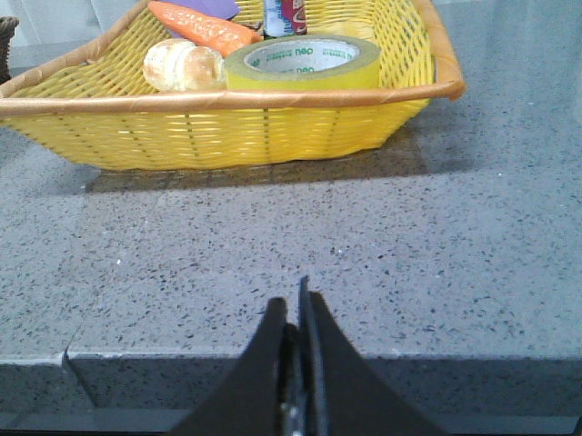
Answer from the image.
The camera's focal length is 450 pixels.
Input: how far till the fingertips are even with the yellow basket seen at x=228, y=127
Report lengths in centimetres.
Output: 18.0
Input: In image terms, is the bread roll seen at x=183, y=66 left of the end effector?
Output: Yes.
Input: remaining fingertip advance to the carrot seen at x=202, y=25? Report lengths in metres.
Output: 0.372
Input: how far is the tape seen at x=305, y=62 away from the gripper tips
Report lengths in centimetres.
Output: 28.9
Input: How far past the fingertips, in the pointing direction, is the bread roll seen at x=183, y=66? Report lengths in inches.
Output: 11.8
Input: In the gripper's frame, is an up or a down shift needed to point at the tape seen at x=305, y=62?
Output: up
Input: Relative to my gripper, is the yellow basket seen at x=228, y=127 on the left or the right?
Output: left
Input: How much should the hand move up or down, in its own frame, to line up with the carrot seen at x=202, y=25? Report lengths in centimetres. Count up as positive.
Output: 8.3
